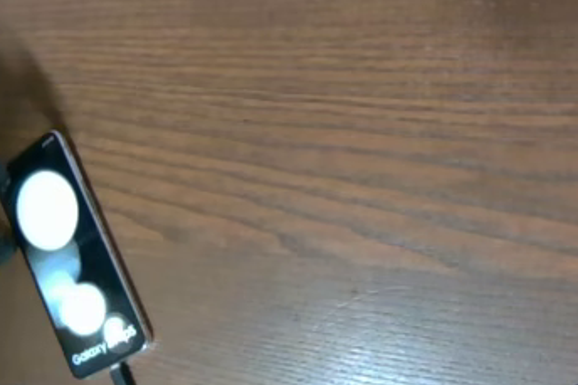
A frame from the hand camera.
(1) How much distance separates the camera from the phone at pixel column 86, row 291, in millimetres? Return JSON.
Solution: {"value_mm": 369}
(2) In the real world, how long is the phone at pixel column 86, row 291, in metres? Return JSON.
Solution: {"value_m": 0.162}
